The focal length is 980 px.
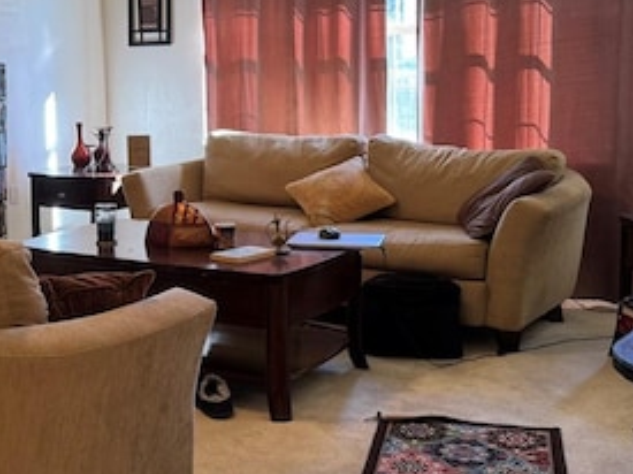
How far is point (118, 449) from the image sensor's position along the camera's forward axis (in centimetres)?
237

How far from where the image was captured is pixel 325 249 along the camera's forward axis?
3.96 metres

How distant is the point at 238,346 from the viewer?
13.1ft

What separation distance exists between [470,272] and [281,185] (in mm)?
1371

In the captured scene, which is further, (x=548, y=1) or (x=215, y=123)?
(x=215, y=123)

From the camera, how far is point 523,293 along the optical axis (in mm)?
4280

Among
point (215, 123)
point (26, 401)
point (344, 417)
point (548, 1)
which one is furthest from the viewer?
point (215, 123)

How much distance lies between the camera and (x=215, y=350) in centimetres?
391

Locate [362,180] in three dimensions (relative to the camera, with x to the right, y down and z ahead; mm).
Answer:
(223, -289, 4998)

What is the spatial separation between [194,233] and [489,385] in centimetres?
129

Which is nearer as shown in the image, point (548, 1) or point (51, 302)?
point (51, 302)

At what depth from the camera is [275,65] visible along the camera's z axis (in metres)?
5.81

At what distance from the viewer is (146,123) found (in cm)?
650

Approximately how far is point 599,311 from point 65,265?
2.69 meters

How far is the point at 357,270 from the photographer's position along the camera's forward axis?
4.05m

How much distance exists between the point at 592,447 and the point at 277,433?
1025mm

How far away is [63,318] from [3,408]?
16.4 inches

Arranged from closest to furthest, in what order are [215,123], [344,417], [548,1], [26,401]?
[26,401]
[344,417]
[548,1]
[215,123]

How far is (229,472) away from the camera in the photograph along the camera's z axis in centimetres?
310

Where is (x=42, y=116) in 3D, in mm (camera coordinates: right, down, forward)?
(-1783, -784, 6166)

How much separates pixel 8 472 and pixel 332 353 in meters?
1.96

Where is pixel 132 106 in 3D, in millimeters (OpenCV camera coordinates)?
(-1260, -888, 6541)

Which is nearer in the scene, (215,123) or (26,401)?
(26,401)
